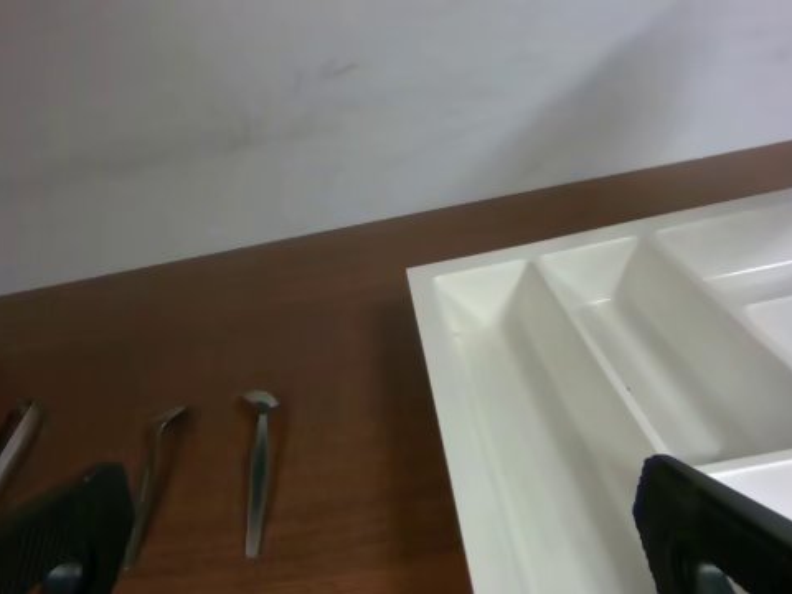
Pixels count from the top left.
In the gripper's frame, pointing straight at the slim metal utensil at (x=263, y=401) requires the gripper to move down.
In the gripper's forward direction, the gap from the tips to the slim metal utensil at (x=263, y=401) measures 24cm.
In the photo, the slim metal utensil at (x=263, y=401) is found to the left of the gripper.
